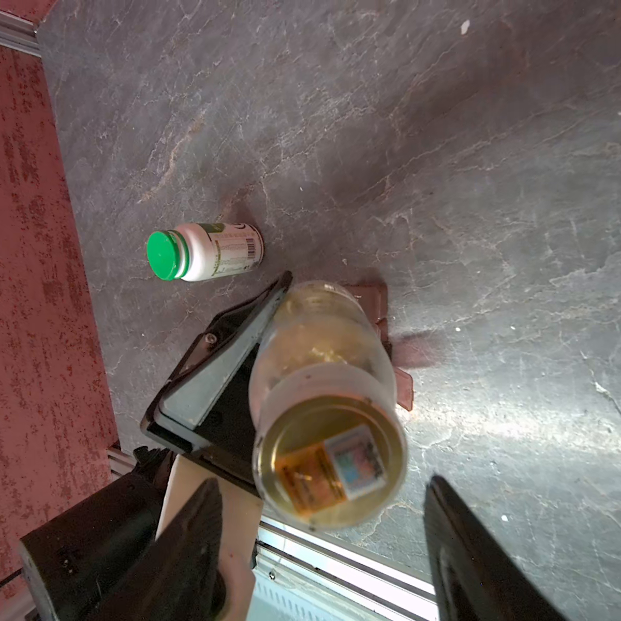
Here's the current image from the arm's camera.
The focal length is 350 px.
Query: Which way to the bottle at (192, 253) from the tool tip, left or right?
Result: Left.
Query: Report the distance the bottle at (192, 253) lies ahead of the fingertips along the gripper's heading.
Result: 23.2cm.
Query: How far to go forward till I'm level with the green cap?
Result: 22.8cm.
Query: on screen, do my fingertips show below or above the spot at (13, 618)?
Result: Above.
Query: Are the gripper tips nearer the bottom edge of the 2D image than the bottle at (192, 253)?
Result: Yes.
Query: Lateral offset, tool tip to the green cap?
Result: 13.2cm left.
